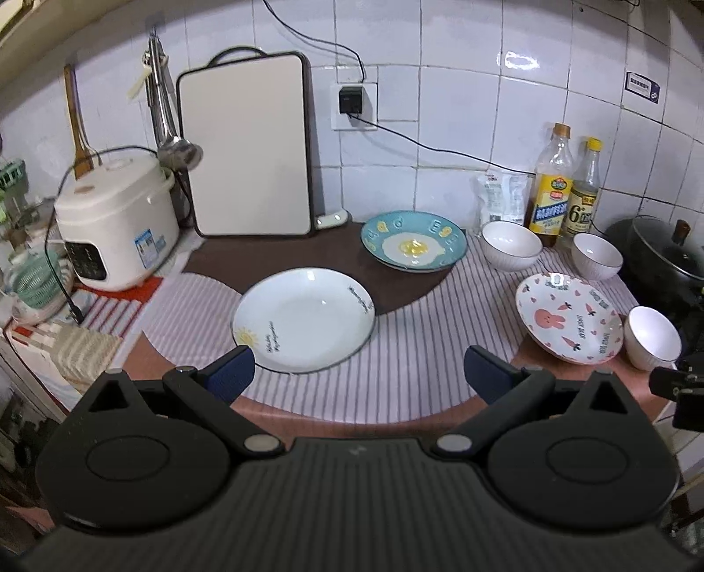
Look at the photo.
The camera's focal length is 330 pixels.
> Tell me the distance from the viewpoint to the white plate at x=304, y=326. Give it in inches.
18.8 inches
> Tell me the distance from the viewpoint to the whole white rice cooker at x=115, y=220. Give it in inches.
18.1 inches
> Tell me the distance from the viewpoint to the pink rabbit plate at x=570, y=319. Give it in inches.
17.6 inches
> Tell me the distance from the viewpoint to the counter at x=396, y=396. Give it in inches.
15.0 inches
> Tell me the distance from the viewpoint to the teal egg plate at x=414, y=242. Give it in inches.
25.0 inches
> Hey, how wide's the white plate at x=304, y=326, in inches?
8.0 inches
